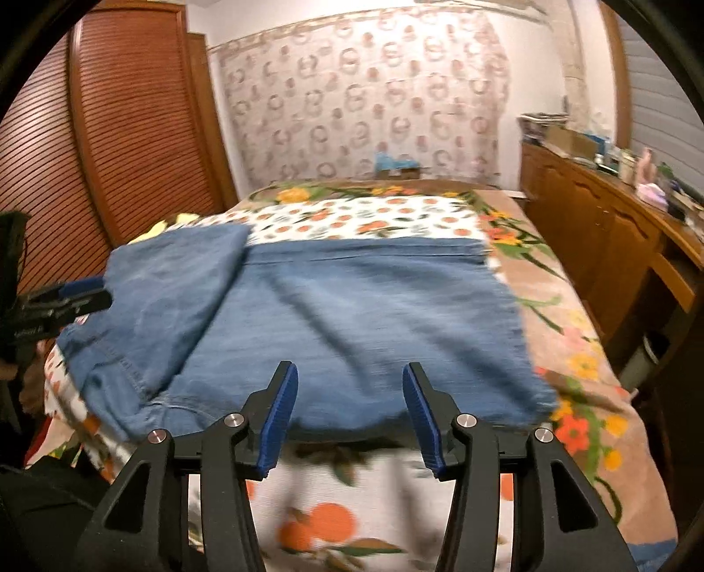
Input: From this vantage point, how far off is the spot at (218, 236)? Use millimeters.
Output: The spot at (218, 236) sits 312 millimeters from the camera.
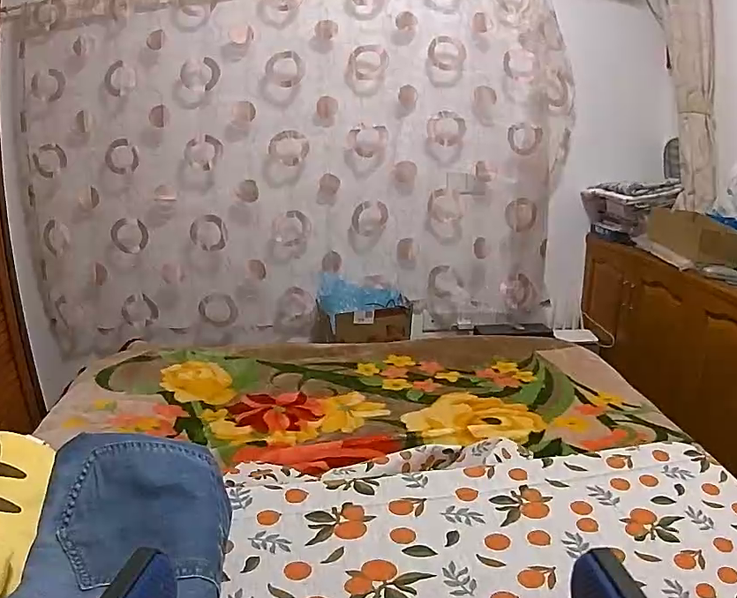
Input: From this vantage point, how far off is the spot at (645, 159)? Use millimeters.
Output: The spot at (645, 159) sits 2202 millimeters from the camera.
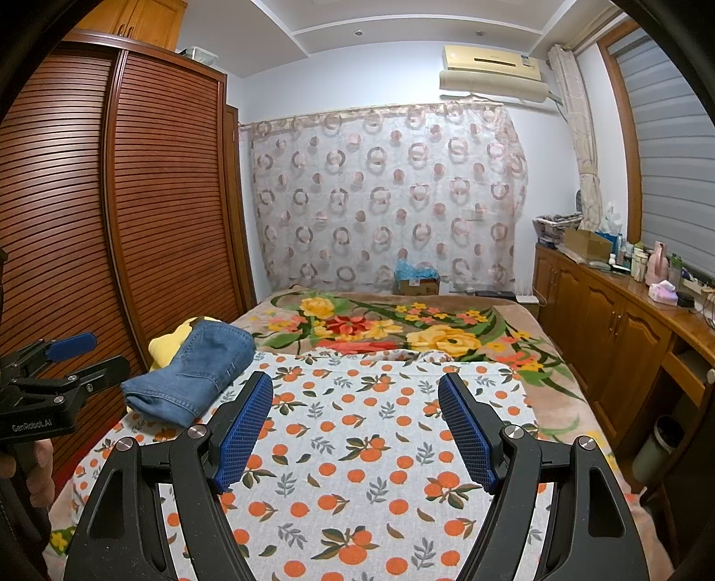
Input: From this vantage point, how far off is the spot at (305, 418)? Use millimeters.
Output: The spot at (305, 418) sits 383 millimeters from the camera.
